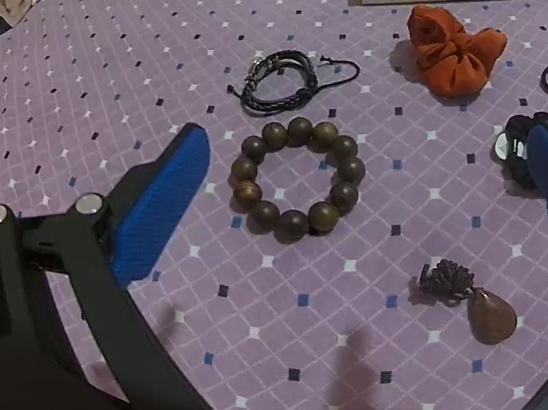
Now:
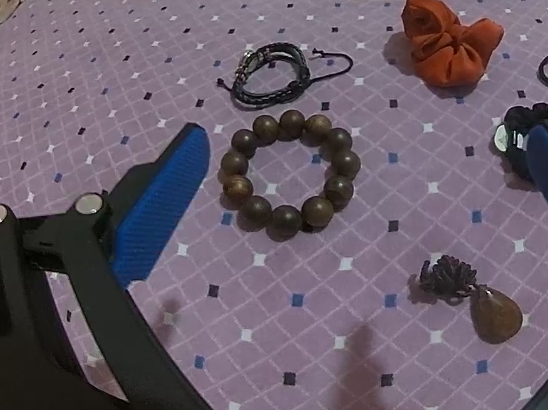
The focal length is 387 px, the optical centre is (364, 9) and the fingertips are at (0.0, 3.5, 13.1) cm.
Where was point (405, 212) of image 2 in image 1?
[407, 217]
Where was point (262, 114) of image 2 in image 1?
[270, 121]
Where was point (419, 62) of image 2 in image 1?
[424, 70]
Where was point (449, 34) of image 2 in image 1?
[454, 43]
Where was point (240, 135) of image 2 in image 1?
[250, 141]
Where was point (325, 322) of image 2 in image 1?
[329, 321]
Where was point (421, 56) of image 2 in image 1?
[425, 65]
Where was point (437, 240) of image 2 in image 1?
[437, 244]
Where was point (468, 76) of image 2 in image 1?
[471, 85]
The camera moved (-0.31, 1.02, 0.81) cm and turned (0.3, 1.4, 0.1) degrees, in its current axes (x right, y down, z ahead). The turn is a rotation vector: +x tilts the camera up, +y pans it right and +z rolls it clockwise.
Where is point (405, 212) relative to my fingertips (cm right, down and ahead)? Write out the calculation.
Match in image 1: (407, 217)
Lens distortion: too large to triangulate
Depth ~ 21.9 cm
Right of the camera ~ 2.6 cm
Down from the camera ~ 12.8 cm
From the fingertips = (right, down, depth) - fingertips = (2.6, 12.8, 21.9) - (0.0, 3.5, 13.1) = (2.6, 9.3, 8.8) cm
Between the fingers? no
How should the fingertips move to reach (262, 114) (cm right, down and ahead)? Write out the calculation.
Match in image 1: (270, 121)
Lens distortion: too large to triangulate
Depth ~ 26.8 cm
Right of the camera ~ -7.5 cm
Down from the camera ~ 7.7 cm
From the fingertips = (right, down, depth) - fingertips = (-7.5, 7.7, 26.8) - (0.0, 3.5, 13.1) = (-7.5, 4.2, 13.7) cm
Between the fingers? no
